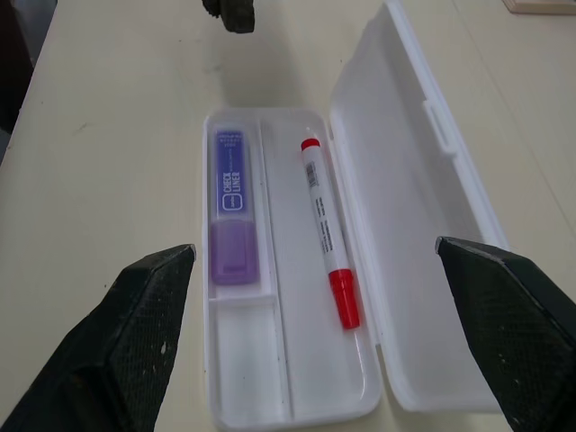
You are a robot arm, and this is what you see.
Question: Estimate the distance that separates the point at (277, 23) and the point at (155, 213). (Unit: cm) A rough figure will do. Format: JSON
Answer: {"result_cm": 23}

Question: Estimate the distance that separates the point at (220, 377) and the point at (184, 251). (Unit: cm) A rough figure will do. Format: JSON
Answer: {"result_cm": 12}

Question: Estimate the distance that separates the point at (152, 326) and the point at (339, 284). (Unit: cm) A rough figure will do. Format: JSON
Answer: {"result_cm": 15}

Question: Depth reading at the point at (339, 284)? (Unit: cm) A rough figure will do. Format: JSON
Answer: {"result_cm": 21}

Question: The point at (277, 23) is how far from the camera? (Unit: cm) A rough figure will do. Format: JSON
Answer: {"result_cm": 34}

